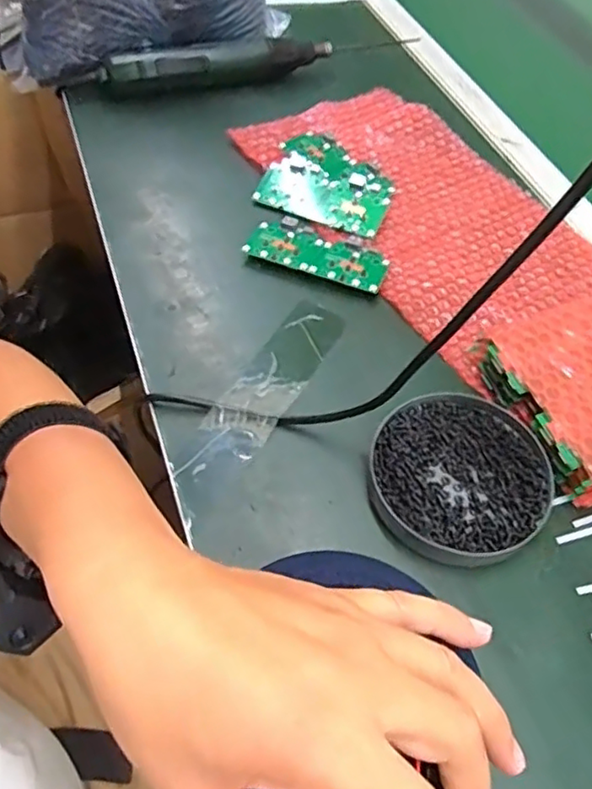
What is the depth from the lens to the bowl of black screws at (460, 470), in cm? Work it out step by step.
Opposite edges: (367, 480), (554, 480)
Real span across the line of sight ~ 12.1 cm
Span in pixels = 554 - 367 = 187 px
Focal length ~ 620 px
Depth = focal length * real span / span in pixels = 620 * 12.1 / 187 = 40.1 cm
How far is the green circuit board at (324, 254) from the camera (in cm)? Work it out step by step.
Opposite edges: (250, 236), (385, 277)
Real span across the line of sight ~ 11.9 cm
Span in pixels = sqrt((385 - 250)**2 + (277 - 236)**2) = 141 px
Depth = focal length * real span / span in pixels = 620 * 11.9 / 141 = 52.3 cm
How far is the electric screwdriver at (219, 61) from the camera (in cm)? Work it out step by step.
Opposite edges: (82, 77), (416, 42)
Real span across the line of sight ~ 35.9 cm
Span in pixels = sqrt((416 - 82)**2 + (77 - 42)**2) = 336 px
Depth = focal length * real span / span in pixels = 620 * 35.9 / 336 = 66.2 cm
